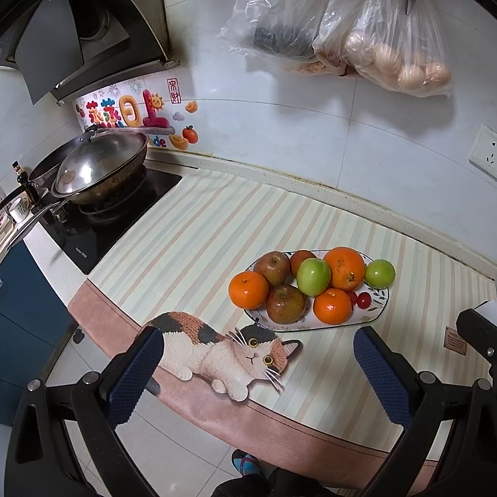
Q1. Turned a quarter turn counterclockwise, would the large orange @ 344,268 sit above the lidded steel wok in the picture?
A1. yes

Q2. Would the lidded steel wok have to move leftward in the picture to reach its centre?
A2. no

